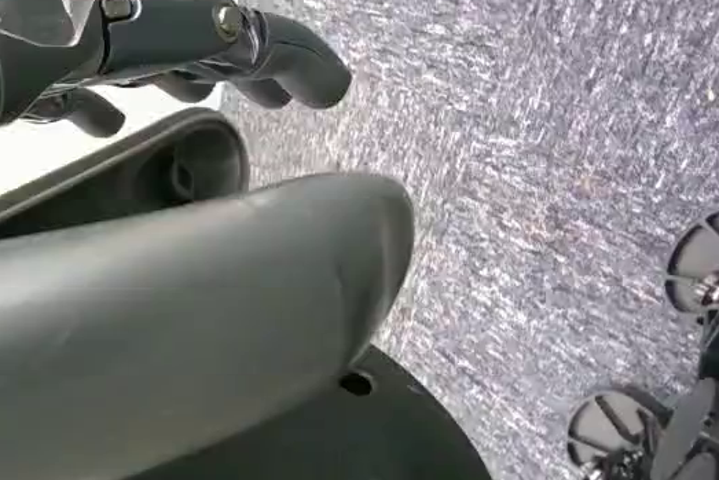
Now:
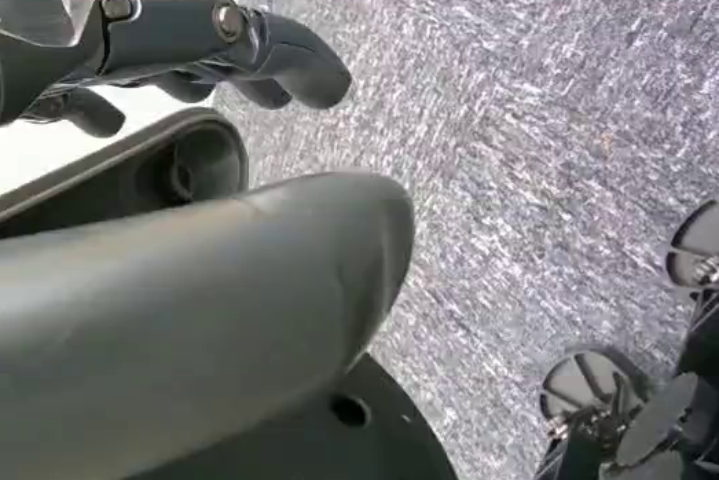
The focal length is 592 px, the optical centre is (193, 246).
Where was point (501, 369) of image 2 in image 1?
[523, 422]
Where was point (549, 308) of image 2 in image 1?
[560, 353]
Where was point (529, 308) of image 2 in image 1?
[541, 355]
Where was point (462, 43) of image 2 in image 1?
[435, 107]
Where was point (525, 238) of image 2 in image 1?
[525, 285]
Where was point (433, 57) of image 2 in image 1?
[410, 123]
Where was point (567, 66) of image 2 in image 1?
[536, 117]
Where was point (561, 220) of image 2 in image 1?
[557, 263]
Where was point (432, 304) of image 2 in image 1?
[443, 363]
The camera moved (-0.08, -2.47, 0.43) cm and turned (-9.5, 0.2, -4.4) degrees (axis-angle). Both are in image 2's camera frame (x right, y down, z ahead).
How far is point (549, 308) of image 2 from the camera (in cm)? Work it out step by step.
In image 1: (560, 353)
Lens distortion: small
With the camera's turn undone = (560, 353) rotated by (9.5, -0.2, 4.4) degrees = (545, 281)
Shift in y = 281 - 308 = -27 px
Pixels from centre = 281 - 246 = 35 px
Depth = (focal length × move down - pixels from centre × move ahead) / shift = (592 × (-2.47) - 35 × 0.43) / (-27) = (-1462.24 - 15.05) / (-27) = -1477.29 / (-27) = 54.7 cm
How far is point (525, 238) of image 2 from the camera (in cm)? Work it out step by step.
In image 1: (525, 285)
Lens distortion: small
With the camera's turn undone = (525, 285) rotated by (9.5, -0.2, 4.4) degrees = (522, 212)
Shift in y = 212 - 238 = -26 px
Pixels from centre = 212 - 246 = -34 px
Depth = (focal length × move down - pixels from centre × move ahead) / shift = (592 × (-2.47) - (-34) × 0.43) / (-26) = (-1462.24 - (-14.62)) / (-26) = -1447.62 / (-26) = 55.7 cm
